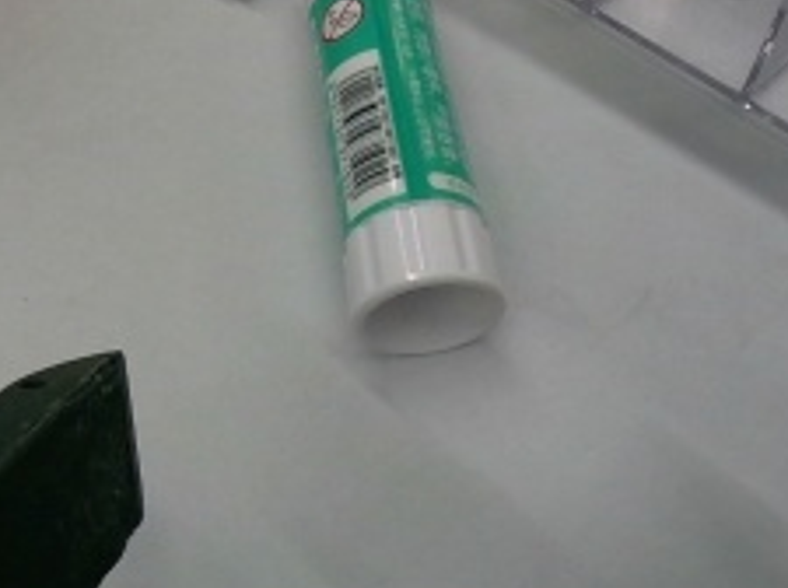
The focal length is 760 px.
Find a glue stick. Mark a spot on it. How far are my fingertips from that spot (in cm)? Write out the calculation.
Where the fingertips would meet: at (493, 369), depth: about 11.2 cm
Glue stick: at (401, 131), depth: about 12.7 cm
Ahead = object depth - fingertip depth = 12.7 - 11.2 = 1.5 cm
Right of the fingertips: about -1.4 cm
Down from the fingertips: about -3.9 cm
Total distance = sqrt(ahead^2 + right^2 + down^2) = sqrt(1.5^2 + (-1.4)^2 + (-3.9)^2) = 4.4 cm
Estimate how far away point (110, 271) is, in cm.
14.6
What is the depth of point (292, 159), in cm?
15.8
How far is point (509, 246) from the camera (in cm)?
14.6
